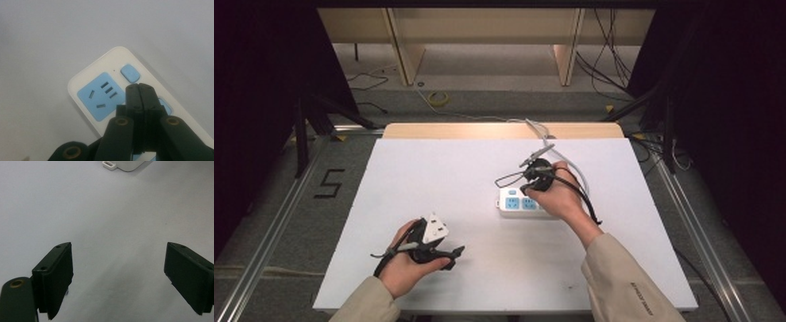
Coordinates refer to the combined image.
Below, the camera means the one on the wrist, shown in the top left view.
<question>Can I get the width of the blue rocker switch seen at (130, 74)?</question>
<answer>1.3 centimetres</answer>
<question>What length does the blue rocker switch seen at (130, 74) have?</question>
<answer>1.8 centimetres</answer>
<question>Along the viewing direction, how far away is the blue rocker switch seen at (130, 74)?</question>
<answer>14.4 centimetres</answer>
